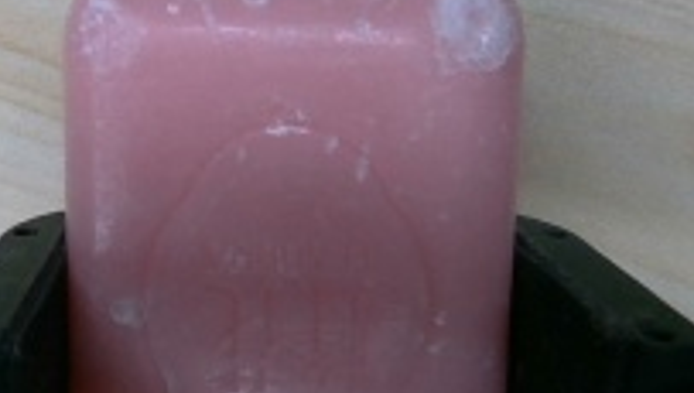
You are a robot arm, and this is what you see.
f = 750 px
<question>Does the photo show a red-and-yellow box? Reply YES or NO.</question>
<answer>NO</answer>
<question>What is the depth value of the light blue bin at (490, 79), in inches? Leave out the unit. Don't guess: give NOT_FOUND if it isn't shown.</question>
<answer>NOT_FOUND</answer>
<question>Locate a pink soap bar with one point. Don't guess: give NOT_FOUND if it isn't shown.</question>
<answer>(292, 285)</answer>
<question>I want to know how far the surface at (572, 42) is from the camera. Give it in inches. Leave out the unit.</question>
<answer>4.7</answer>
<question>Give me the depth of the surface at (135, 275). Give it in inches. Leave out the unit.</question>
<answer>2.9</answer>
